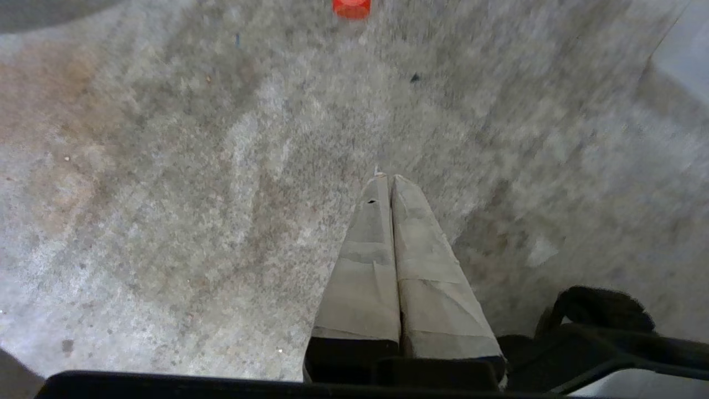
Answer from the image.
Is point [409, 54] out past 30 inches from the camera?
no
Give the 3D distance separating point [304, 60] and point [475, 220]. Report lengths in inches.
13.4 inches
What's the spatial distance between point [241, 184] and point [171, 367] (inches)?
Just about 12.9 inches.
please estimate depth for point [666, 144]
Report lengths in inches.
Depth: 20.2 inches.
What's the depth to point [304, 60] (inches)?
I'd estimate 19.8 inches.
